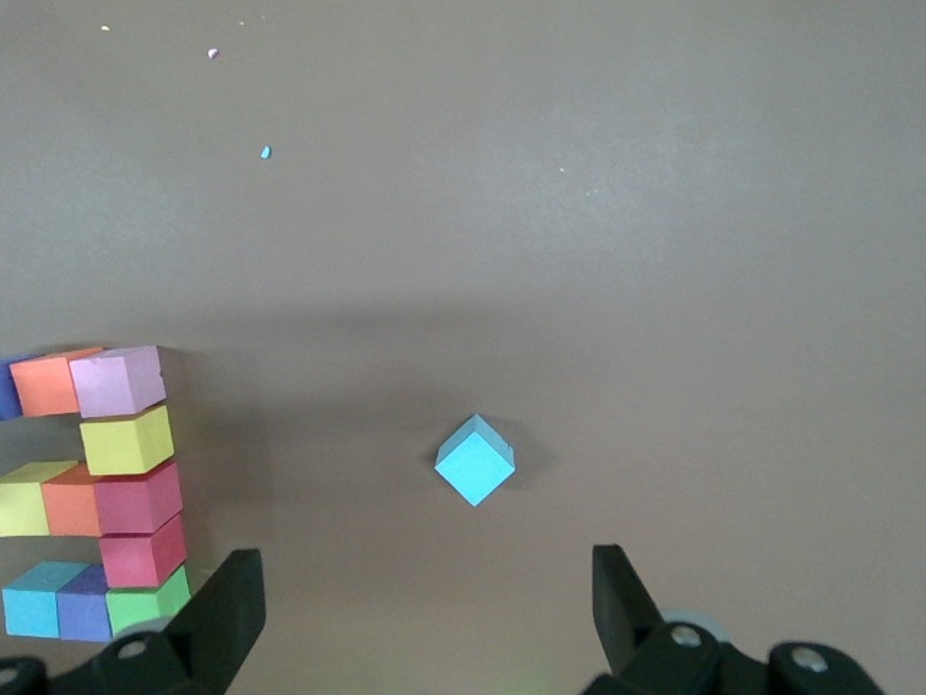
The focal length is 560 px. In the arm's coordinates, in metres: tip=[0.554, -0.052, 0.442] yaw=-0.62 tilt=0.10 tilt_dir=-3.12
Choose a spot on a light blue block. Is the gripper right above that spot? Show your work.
Light blue block: at (473, 459)
Spot straight below the gripper: (486, 331)
Gap right in the image ≈ -0.011 m
Gap up in the image ≈ -0.122 m
Image right, in the arm's axes = (cos(yaw), sin(yaw)) = (cos(-0.62), sin(-0.62)) = (0.814, -0.581)
Image up, in the arm's axes = (-sin(yaw), cos(yaw)) = (0.581, 0.814)
Move = gap right × image right + gap up × image up = -0.011 × (0.814, -0.581) + (-0.122) × (0.581, 0.814) = (-0.080, -0.093) m
Target = tip + move = (0.554, -0.052) + (-0.080, -0.093) = (0.474, -0.145) m
Length of the move = √((-0.080)² + (-0.093)²) = 0.123 m
Lined up (within 0.02 m)? 0.123 ≥ 0.02, so no
